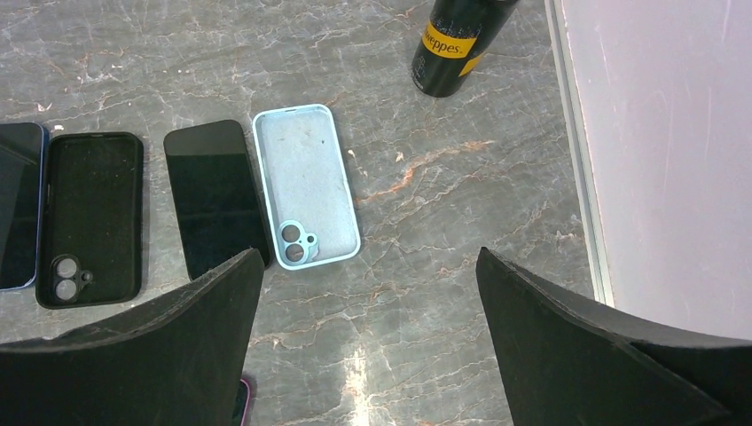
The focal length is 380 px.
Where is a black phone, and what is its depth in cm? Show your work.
Position in the image: (223, 224)
Edges: (176, 207), (257, 190)
Span in the image = √((257 - 176)² + (207 - 190)²) = 83 px
Actual span ≈ 7.1 cm
Distance = focal length · actual span / span in the image = 380 · 7.1 / 83 = 32.5 cm
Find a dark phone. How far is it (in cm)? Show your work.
Position in the image: (24, 137)
Edges: (24, 123), (24, 286)
Span in the image = 286 - 123 = 163 px
Actual span ≈ 14.4 cm
Distance = focal length · actual span / span in the image = 380 · 14.4 / 163 = 33.6 cm
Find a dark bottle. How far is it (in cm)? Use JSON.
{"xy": [466, 22], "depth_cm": 28.3}
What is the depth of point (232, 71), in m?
0.377
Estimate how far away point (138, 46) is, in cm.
37.1
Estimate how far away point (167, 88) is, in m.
0.365
